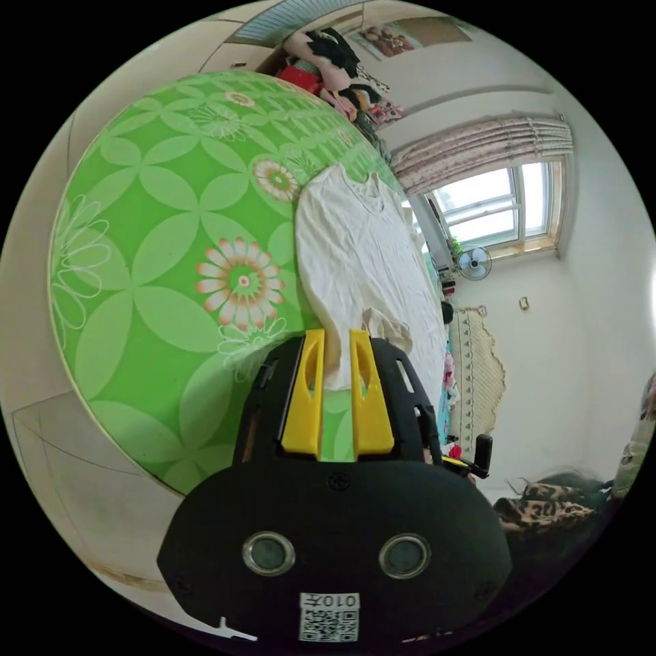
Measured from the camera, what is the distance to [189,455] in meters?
0.097

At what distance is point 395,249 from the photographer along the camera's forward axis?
46.4 centimetres

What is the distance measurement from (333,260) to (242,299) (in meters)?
0.143

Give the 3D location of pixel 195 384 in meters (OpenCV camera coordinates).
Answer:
(-0.094, 0.035, 0.112)

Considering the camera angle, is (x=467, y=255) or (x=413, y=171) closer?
(x=413, y=171)

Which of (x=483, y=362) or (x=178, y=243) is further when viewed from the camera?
(x=483, y=362)

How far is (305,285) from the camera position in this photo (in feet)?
0.668

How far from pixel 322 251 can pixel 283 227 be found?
0.060 meters

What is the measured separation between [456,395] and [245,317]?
333.8cm

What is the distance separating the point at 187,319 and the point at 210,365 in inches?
1.45

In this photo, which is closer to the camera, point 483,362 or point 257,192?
point 257,192

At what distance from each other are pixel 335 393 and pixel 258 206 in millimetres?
224

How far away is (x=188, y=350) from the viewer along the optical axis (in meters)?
0.112

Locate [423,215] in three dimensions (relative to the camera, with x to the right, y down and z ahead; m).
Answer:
(1.327, -1.678, 2.230)

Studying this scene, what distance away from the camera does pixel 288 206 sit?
0.652 feet

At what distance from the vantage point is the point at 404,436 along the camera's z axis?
0.063 metres

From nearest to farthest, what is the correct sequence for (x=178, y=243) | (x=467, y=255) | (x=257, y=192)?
(x=178, y=243)
(x=257, y=192)
(x=467, y=255)

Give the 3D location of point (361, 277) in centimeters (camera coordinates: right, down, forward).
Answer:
(5.0, -9.1, 29.6)

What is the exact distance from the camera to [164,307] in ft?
0.333

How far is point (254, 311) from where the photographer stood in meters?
0.156

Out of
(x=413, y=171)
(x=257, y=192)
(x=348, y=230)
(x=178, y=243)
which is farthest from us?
(x=413, y=171)

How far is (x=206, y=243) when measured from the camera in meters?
0.127

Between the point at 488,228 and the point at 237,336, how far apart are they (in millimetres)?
4125
